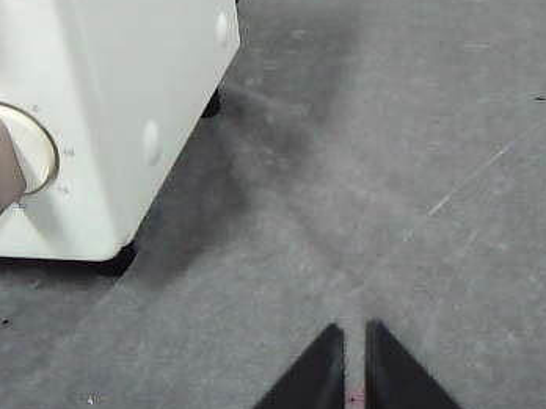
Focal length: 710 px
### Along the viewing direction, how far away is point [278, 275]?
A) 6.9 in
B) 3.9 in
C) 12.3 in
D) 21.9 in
C

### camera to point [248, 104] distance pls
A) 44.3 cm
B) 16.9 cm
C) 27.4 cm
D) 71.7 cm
A

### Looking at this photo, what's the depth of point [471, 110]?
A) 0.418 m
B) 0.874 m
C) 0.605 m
A

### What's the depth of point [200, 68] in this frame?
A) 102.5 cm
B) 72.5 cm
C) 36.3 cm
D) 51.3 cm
C

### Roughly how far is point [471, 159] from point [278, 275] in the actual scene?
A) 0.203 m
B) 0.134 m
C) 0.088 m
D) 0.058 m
B

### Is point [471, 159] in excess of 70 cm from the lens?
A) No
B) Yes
A

